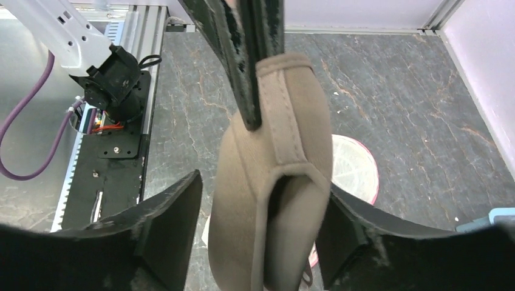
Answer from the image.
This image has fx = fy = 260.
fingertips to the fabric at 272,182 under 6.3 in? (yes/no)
Yes

